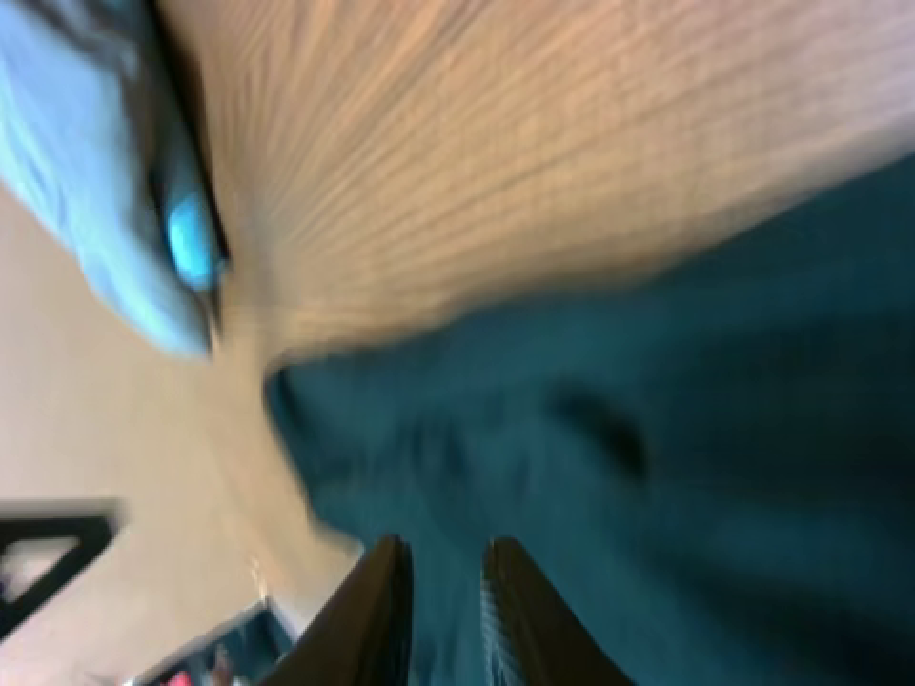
Question: To line the hand up with the cloth at pixel (79, 103), how far left or right, and how far up or down? Use a full sentence.
Answer: To point right at the cloth at pixel (79, 103), I need to shift 230 mm to the left and 47 mm up.

Question: For this image, determine the depth of the cloth at pixel (79, 103). Use a full sentence.
Answer: The camera's distance to the cloth at pixel (79, 103) comes out to 381 mm.

Question: Need the left-right offset of the black fabric at pixel (748, 435) wrt the fingertips. Use a full sentence.
Answer: The lateral offset of the black fabric at pixel (748, 435) from the gripper fingertips is 66 mm to the right.

Question: The black fabric at pixel (748, 435) — depth? Use a full sentence.
Answer: The distance from the camera to the black fabric at pixel (748, 435) is 133 mm.

